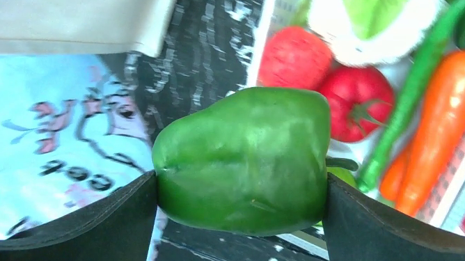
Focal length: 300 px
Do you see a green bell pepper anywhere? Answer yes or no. yes
